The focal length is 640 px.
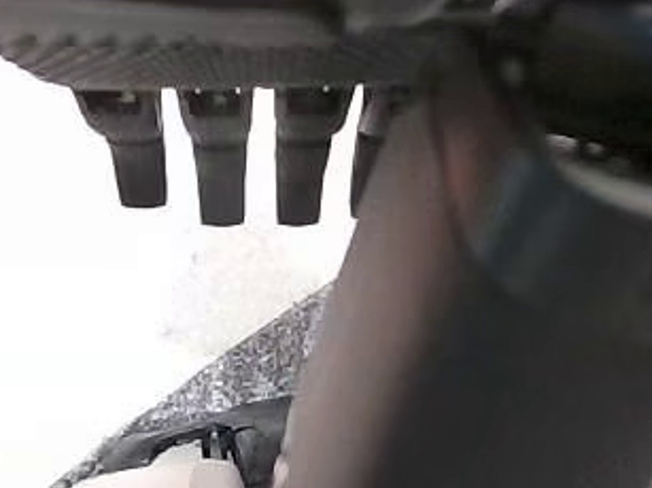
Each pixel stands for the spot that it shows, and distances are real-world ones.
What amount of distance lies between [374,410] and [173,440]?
1.388 ft

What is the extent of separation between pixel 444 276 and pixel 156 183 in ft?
0.362

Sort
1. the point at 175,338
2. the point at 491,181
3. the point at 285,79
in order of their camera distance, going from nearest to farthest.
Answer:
the point at 491,181, the point at 285,79, the point at 175,338

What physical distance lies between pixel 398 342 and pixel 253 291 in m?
0.475

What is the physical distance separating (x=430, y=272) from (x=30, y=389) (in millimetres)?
511

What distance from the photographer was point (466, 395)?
0.212ft

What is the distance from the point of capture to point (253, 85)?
0.298 ft

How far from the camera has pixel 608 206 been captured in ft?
0.173

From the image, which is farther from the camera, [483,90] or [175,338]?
[175,338]

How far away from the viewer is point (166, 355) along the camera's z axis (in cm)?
51.3

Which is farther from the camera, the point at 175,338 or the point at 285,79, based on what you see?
the point at 175,338

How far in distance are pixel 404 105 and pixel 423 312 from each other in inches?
0.91

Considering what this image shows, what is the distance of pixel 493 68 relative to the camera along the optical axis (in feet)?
0.195

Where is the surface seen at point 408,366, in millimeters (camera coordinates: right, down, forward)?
(8, 13, 66)

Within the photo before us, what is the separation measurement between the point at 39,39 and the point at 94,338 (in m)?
0.483

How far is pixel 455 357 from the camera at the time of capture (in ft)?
0.207

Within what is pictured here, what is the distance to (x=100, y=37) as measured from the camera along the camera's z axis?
0.067 metres

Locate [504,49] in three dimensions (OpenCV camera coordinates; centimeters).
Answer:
(1.6, -1.7, 6.0)

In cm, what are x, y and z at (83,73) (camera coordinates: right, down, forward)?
(-3.2, -2.2, 8.2)

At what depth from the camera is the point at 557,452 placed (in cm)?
6.6

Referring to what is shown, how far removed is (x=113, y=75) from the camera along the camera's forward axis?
0.276ft

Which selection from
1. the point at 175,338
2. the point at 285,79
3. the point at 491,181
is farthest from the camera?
the point at 175,338

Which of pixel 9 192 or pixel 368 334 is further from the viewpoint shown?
pixel 9 192
